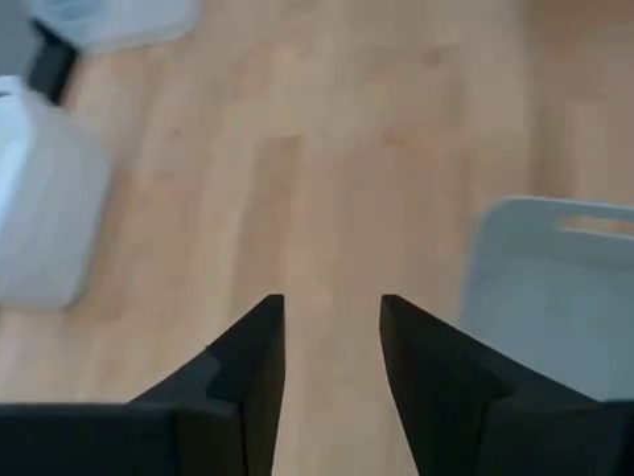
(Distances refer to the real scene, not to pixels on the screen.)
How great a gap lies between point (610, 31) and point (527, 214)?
0.670ft

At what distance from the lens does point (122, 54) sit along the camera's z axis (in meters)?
0.531

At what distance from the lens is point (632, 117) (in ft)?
1.026

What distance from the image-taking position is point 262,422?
72 mm

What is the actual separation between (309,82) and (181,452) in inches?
16.37

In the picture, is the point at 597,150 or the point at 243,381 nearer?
the point at 243,381

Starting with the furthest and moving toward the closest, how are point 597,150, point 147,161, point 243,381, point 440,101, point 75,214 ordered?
point 147,161
point 75,214
point 440,101
point 597,150
point 243,381

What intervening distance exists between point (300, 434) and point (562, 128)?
0.964 feet

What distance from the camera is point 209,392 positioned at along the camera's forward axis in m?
0.060

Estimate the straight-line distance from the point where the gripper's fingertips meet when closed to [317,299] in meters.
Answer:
0.227

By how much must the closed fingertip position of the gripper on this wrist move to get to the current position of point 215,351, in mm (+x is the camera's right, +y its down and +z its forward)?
(-22, -1, -37)

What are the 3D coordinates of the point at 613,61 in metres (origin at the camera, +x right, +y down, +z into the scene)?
(0.221, -0.132, 0.331)

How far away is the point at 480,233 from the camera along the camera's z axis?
24.9 centimetres

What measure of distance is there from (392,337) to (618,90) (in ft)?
1.089

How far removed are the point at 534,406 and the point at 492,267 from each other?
265 millimetres

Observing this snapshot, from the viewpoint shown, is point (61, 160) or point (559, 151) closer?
point (559, 151)

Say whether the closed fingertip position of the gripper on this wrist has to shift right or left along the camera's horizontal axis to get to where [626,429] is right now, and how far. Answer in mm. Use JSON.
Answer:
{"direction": "right", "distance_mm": 22}

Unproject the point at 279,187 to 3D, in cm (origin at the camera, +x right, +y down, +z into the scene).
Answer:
(-3.5, -4.6, 38.5)

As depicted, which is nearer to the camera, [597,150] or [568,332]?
[568,332]

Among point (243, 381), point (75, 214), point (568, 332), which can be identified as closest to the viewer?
point (243, 381)

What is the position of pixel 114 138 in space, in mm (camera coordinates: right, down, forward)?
(-235, -115, 481)

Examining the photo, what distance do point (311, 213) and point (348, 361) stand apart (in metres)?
0.126

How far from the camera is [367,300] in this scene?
0.323 m

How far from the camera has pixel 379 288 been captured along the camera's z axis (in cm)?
32.4

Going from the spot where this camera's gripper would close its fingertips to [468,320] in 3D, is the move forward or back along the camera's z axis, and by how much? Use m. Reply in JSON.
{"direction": "forward", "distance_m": 0.185}

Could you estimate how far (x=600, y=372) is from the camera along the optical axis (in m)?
0.263

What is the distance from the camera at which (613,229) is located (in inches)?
11.46
